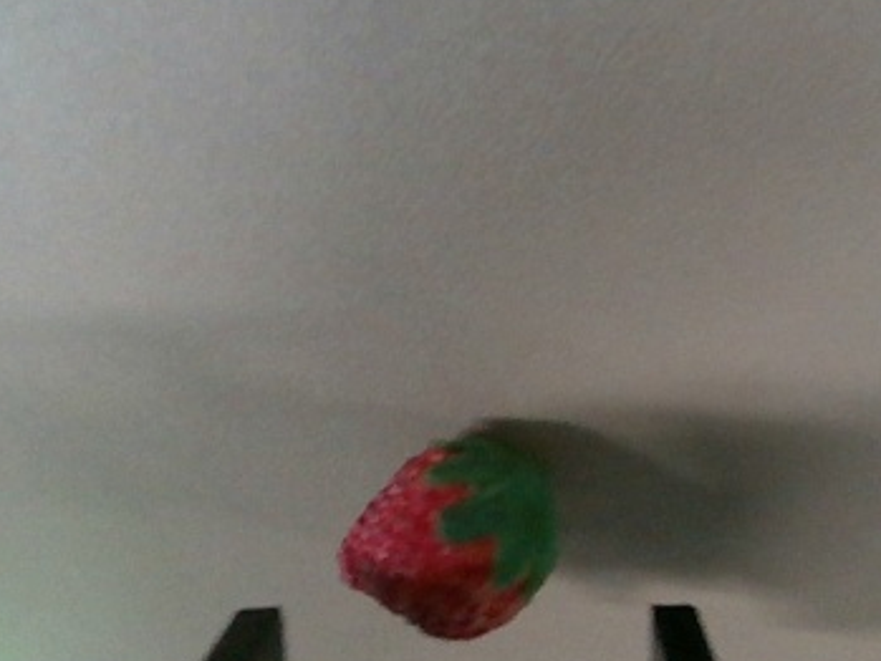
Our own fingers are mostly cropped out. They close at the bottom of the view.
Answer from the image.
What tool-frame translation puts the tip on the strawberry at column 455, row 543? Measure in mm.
Estimate: 1 millimetre to the left, 22 millimetres up and 8 millimetres back.

